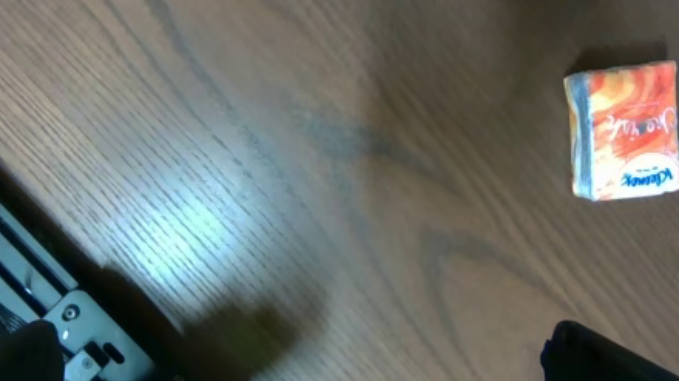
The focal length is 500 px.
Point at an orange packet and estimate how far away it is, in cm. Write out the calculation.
Pixel: (622, 97)
Edge pixels: (618, 69), (631, 197)
Span in the image = √((631 - 618)² + (197 - 69)²) = 129 px
Physical span ≈ 7.1 cm
Distance = focal length × physical span / span in the image = 500 × 7.1 / 129 = 27.5 cm
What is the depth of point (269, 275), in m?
0.319
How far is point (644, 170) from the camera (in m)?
0.273
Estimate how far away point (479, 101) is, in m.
0.305
